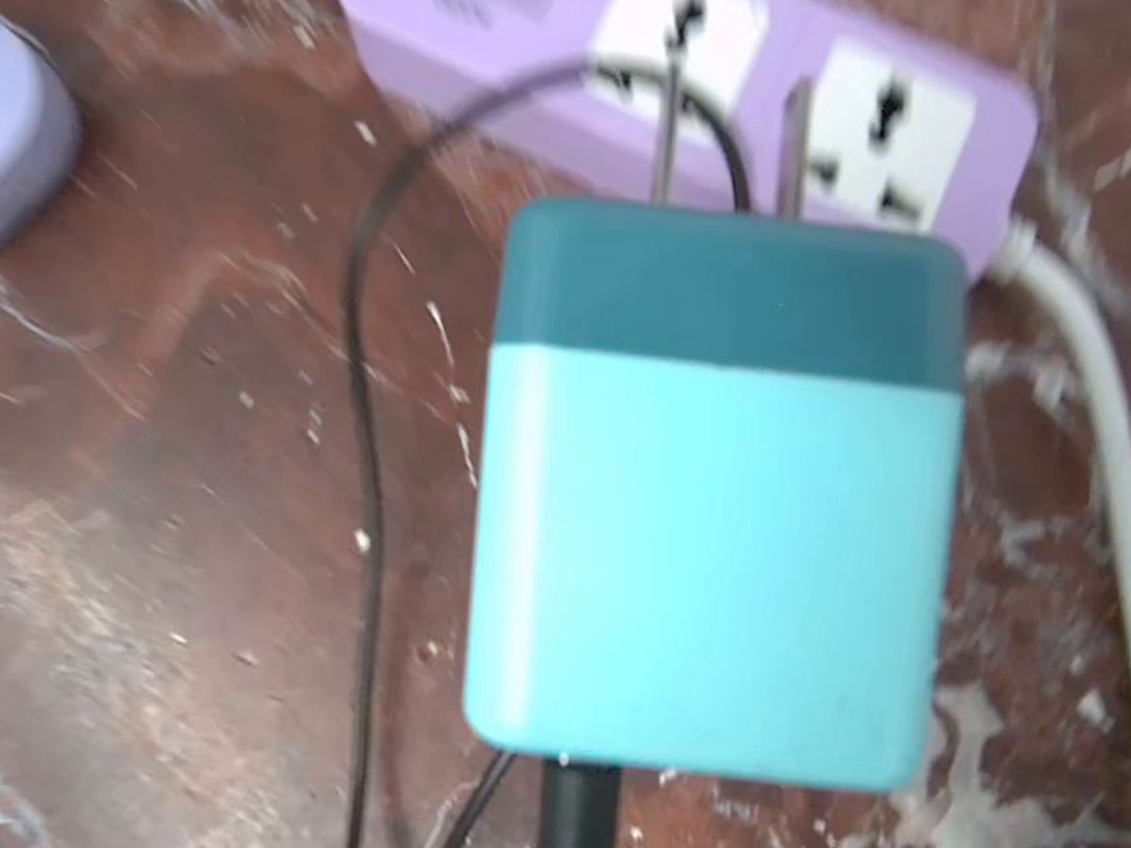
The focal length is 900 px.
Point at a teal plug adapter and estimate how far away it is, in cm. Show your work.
Position in the image: (730, 364)
Edge pixels: (481, 469), (951, 519)
Size in pixels = √((951 − 481)² + (519 − 469)²) = 473 px
Physical size ≈ 3.8 cm
Distance from the camera = focal length × physical size ÷ size in pixels = 900 × 3.8 ÷ 473 = 7.2 cm
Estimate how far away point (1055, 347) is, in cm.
22.4
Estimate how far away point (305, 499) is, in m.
0.221
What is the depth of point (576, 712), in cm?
7.3
